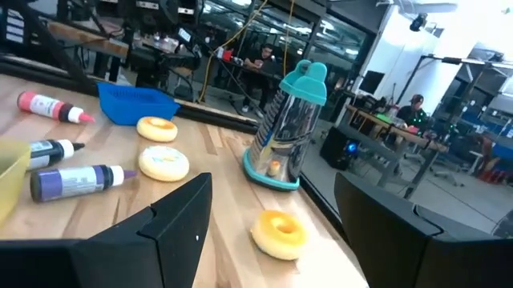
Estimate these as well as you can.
The purple bottle at pixel (59, 183): how wide in centimetres? Roughly is fine. Return JSON.
Answer: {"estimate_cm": 3}
open gripper how much for the yellow doughnut at pixel (278, 232) in centimetres? Roughly is fine. Return JSON.
Answer: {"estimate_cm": 7}
Of the purple bottle at pixel (59, 183) and the frosted doughnut at pixel (163, 162), which has the smaller depth? Return JSON.
Answer: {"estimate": "purple bottle"}
Does the frosted doughnut at pixel (163, 162) have a width larger than 4 centimetres? Return JSON.
Answer: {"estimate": true}
Next: the yellow doughnut at pixel (278, 232) or the basket at pixel (129, 103), which is closer to the camera? Return JSON.
Answer: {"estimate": "yellow doughnut"}
